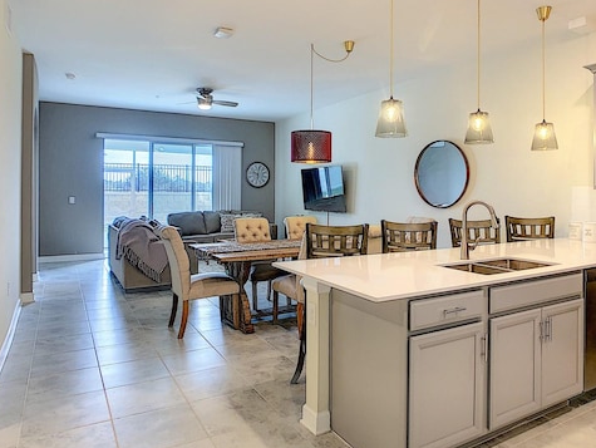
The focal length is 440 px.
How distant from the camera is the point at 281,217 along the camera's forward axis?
947 cm

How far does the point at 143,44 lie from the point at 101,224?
15.4 ft

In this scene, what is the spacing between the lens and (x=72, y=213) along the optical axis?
26.4 ft

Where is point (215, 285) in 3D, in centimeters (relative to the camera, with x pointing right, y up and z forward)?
(-75, -55, 407)

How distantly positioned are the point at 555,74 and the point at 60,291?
6102 mm

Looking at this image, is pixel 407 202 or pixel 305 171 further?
pixel 305 171

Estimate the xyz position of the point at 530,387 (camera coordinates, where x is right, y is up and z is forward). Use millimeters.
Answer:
(1221, -854, 2348)

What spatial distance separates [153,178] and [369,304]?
291 inches

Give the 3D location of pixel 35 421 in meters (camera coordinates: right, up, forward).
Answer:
(-1.46, -1.09, 2.55)

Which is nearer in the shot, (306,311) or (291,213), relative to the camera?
(306,311)

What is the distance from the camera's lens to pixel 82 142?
26.3 ft

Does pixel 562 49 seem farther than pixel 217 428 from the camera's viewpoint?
Yes

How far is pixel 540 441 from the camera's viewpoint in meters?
2.31

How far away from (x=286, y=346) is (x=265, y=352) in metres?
0.20

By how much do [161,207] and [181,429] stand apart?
676cm

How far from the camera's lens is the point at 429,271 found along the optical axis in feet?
7.78

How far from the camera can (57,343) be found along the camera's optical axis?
3834 millimetres

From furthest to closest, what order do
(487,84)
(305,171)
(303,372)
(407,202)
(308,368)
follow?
1. (305,171)
2. (407,202)
3. (487,84)
4. (303,372)
5. (308,368)

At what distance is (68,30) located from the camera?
161 inches

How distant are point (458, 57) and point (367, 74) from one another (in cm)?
121

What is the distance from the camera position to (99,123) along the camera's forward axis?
8.09m

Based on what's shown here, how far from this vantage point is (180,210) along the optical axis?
8.89 metres

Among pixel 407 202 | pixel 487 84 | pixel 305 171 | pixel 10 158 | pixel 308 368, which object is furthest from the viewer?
pixel 305 171
